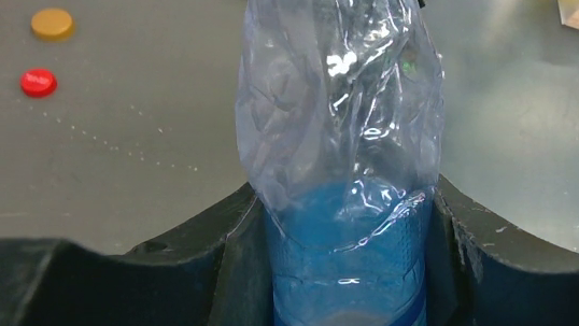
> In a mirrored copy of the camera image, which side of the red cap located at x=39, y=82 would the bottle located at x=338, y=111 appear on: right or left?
left
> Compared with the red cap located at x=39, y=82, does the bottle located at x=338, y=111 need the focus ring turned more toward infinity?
no
